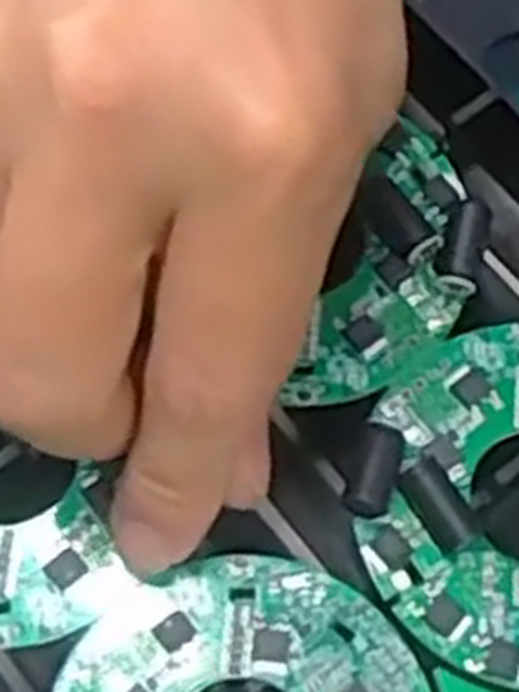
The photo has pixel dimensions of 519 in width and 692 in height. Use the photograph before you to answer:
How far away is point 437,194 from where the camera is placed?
268 mm

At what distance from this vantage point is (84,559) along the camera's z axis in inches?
9.60

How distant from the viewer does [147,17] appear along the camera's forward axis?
18.2 cm

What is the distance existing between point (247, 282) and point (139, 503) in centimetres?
5.3

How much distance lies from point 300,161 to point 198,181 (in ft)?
0.051

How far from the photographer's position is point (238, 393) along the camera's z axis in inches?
8.23

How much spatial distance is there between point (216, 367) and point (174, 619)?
59 millimetres

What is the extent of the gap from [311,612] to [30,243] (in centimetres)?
9.1

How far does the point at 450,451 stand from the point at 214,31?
102 mm

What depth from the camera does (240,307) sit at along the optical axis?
0.199m

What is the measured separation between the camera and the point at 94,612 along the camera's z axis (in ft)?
0.793

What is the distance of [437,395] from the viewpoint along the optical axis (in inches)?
10.01

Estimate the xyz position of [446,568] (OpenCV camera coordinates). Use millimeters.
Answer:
(34, 41, 242)

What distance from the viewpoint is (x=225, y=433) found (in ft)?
0.703

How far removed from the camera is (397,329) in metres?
0.259

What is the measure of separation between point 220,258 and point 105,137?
2.6 cm

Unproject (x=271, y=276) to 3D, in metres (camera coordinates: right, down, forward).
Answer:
(0.002, -0.010, 0.197)

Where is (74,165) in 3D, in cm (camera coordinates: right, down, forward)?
(-2.6, -2.5, 18.3)
